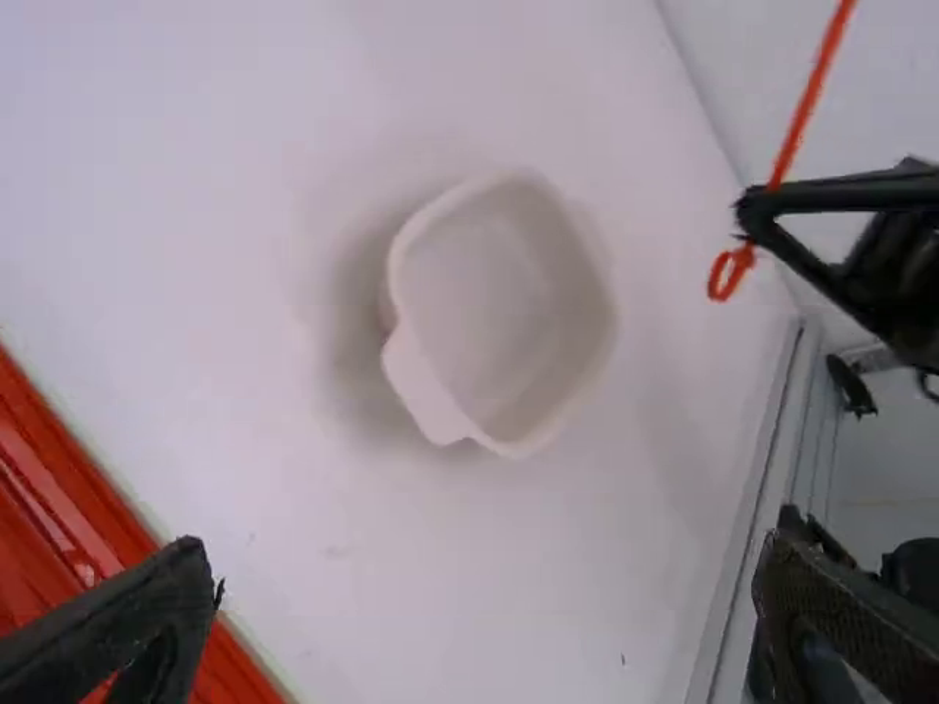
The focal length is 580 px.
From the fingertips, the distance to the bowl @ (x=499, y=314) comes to 29.5 centimeters.
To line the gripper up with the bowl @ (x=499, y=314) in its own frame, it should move 1.1 centimeters right and 7.0 centimeters down.
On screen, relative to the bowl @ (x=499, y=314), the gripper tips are lower.
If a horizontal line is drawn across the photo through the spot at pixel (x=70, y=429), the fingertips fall below it.
